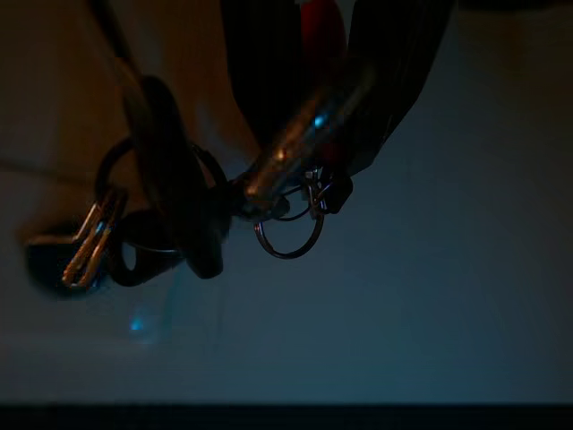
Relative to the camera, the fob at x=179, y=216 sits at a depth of 7.3 centimetres.
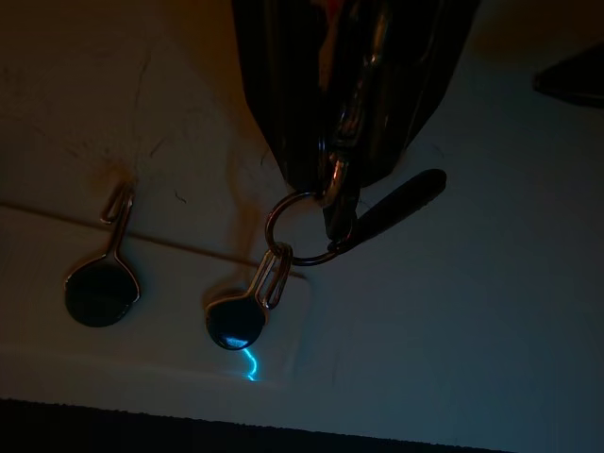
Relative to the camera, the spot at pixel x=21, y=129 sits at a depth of 11.5 centimetres.
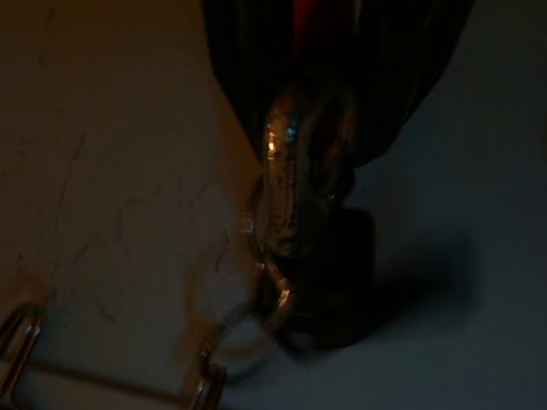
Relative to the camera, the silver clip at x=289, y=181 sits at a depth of 7.3 centimetres.
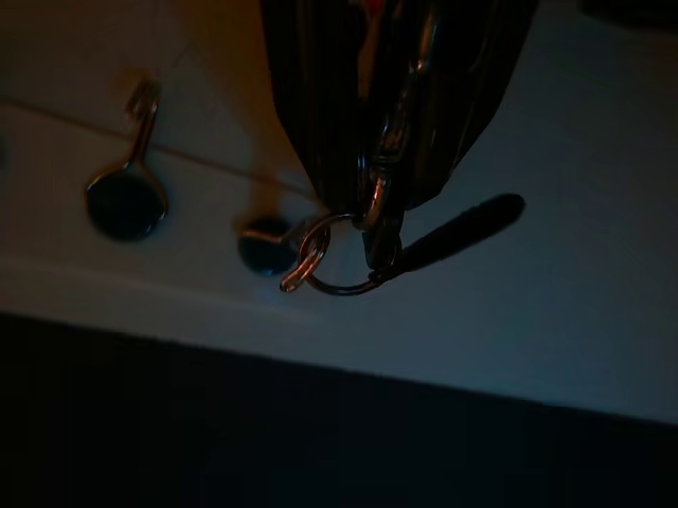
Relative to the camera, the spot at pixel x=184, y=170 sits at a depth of 14.5 centimetres.
